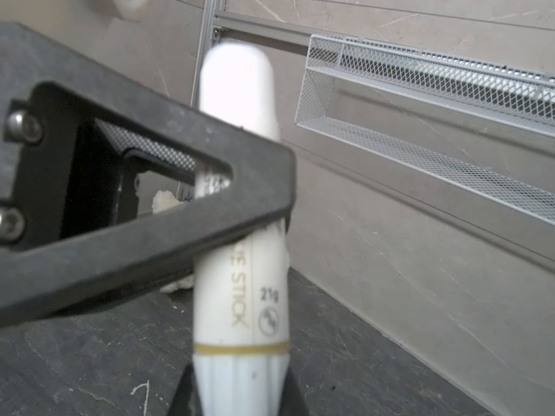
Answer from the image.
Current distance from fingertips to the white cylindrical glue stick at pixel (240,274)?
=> 4 centimetres.
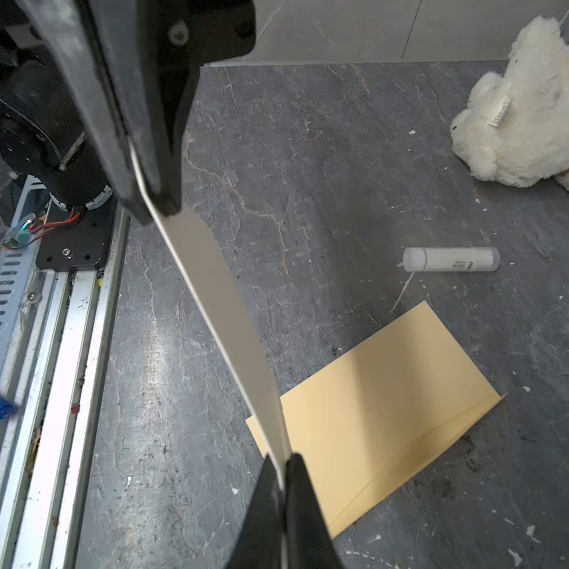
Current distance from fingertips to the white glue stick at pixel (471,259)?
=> 33 centimetres.
